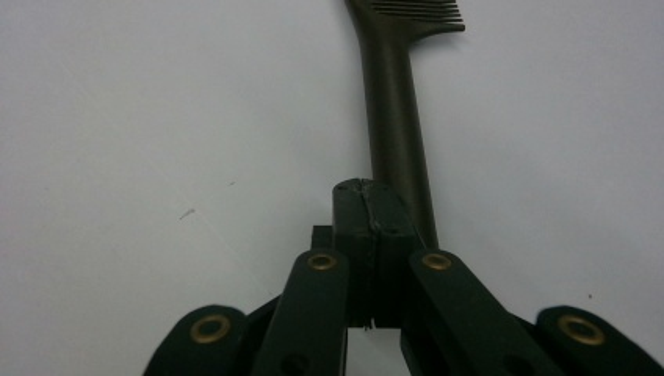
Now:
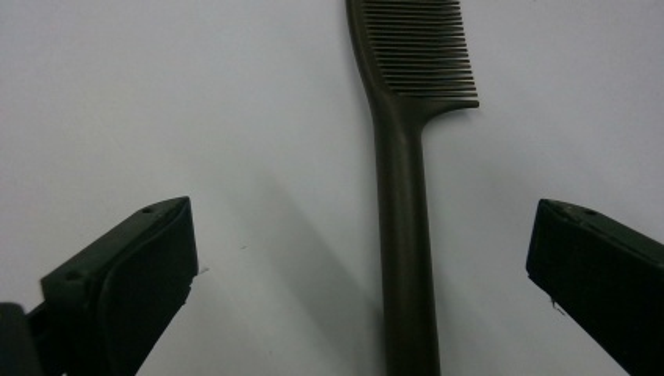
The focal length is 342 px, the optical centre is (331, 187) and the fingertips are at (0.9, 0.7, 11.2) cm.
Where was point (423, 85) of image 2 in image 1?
[408, 8]
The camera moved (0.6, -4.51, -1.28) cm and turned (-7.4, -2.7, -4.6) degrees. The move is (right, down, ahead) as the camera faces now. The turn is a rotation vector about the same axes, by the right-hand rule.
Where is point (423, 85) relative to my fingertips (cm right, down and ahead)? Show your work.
Match in image 1: (408, 8)
Lens distortion: small
Without the rotation = (408, 8) rotated by (7.4, 2.7, 4.6) degrees = (450, -47)
Disparity in y = -47 − 85 = -132 px
Pixels from centre = -47 − 187 = -234 px
Depth = (focal length × move down − pixels from centre × move ahead) / disparity = (342 × (-4.51) − (-234) × (-1.28)) / (-132) = (-1542.42 − 299.52) / (-132) = -1841.94 / (-132) = 14.0 cm
Right of the camera = (x − centre x) × depth / focal length = (423 − 331) × 14.0 / 342 = 3.8 cm
Down from the camera = (y − centre y) × depth / focal length = (85 − 187) × 14.0 / 342 = -4.2 cm
From the fingertips = (right, down, depth) − fingertips = (3.8, -4.2, 14.0) − (0.9, 0.7, 11.2) = (2.9, -4.9, 2.8) cm
Between the fingers? no
